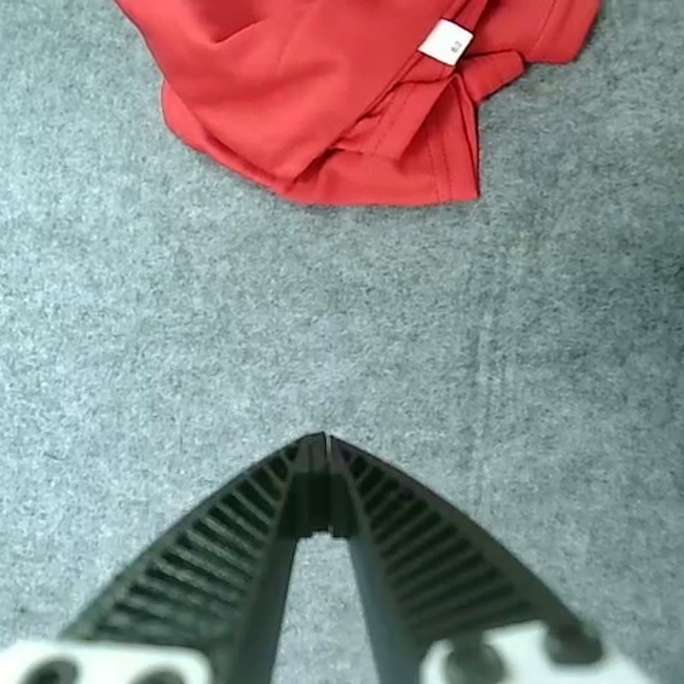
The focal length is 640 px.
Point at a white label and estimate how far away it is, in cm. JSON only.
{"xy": [448, 39], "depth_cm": 24.9}
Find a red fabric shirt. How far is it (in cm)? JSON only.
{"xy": [315, 99], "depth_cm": 26.2}
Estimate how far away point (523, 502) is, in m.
0.267
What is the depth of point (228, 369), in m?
0.310
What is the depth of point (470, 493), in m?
0.273
